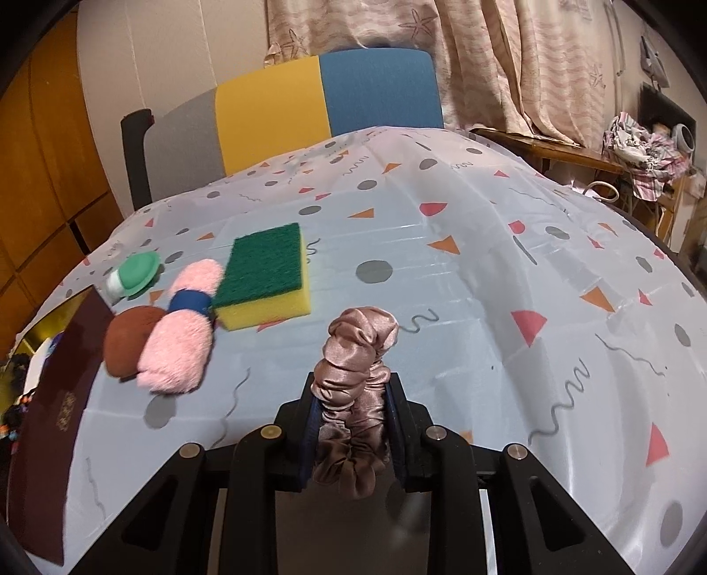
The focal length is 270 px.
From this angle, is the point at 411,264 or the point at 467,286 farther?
the point at 411,264

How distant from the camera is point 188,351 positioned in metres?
0.147

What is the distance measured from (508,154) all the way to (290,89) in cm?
67.3

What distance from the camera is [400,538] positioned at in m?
0.083

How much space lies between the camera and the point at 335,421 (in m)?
0.094

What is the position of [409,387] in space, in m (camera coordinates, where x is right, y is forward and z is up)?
(0.031, 0.142, -0.043)

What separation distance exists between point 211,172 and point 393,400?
3.248ft

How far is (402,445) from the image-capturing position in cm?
7.3

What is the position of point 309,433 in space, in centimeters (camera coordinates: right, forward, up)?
(-1.3, 7.8, -3.9)

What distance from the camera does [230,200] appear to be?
48.9 centimetres

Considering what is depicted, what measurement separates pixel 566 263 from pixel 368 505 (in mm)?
248

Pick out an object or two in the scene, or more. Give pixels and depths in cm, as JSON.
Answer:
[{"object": "mauve satin scrunchie", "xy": [358, 354], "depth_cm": 9.3}, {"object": "cluttered side table", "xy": [553, 151], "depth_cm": 52.8}, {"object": "pink fluffy roll", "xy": [181, 327], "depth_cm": 15.3}, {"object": "green-and-yellow sponge", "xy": [265, 274], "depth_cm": 19.3}]

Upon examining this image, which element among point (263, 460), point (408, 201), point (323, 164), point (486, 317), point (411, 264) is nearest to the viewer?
point (263, 460)

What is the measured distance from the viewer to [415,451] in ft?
0.229

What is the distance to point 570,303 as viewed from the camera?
0.509 feet

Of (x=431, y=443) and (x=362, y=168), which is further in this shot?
(x=362, y=168)

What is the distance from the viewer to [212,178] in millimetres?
787

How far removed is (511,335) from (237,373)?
0.175 m
